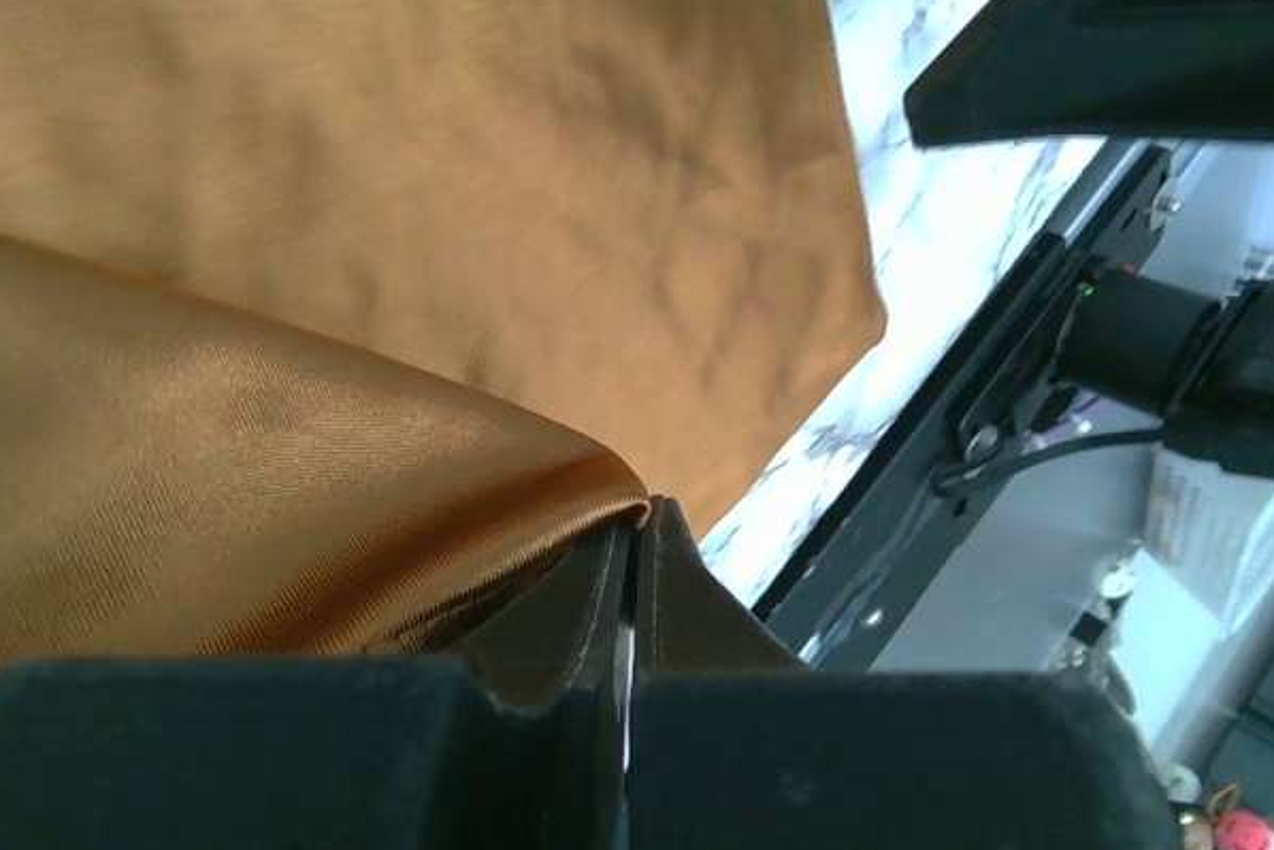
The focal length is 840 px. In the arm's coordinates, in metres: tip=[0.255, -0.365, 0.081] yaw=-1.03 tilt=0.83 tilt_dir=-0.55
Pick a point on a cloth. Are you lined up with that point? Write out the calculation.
Cloth: pixel (505, 141)
Going straight down, the gripper lands at: (463, 395)
Gap right in the picture ≈ 0.017 m
Gap up in the picture ≈ 0.053 m
Picture right, in the arm's axes = (cos(yaw), sin(yaw)) = (cos(-1.03), sin(-1.03)) = (0.515, -0.857)
Picture up, in the arm's axes = (-sin(yaw), cos(yaw)) = (0.857, 0.515)
Move = gap right * picture right + gap up * picture up = 0.017 * (0.515, -0.857) + 0.053 * (0.857, 0.515) = (0.054, 0.013) m
Target = tip + move = (0.255, -0.365) + (0.054, 0.013) = (0.309, -0.352) m
Distance to move = sqrt(0.054^2 + 0.013^2) = 0.056 m
Lined up (within 0.02 m)? 0.056 >= 0.02, so no
